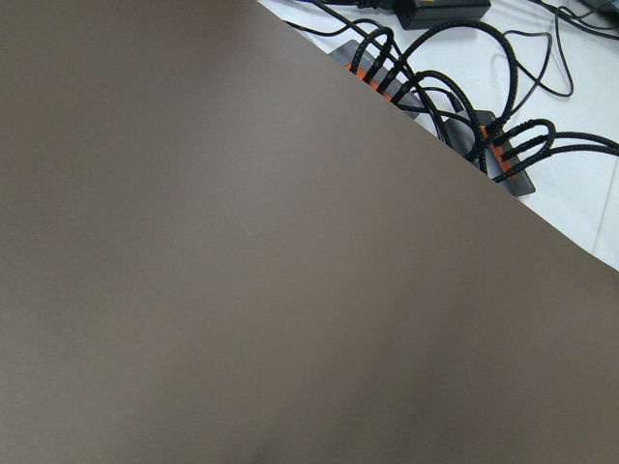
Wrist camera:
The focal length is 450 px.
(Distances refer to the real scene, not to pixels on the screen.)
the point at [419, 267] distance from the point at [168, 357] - 16.2 centimetres
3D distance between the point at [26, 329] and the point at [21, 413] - 3.7 centimetres
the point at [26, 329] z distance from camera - 20.7 centimetres
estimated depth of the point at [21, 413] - 19.4 centimetres
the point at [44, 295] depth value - 21.4 centimetres
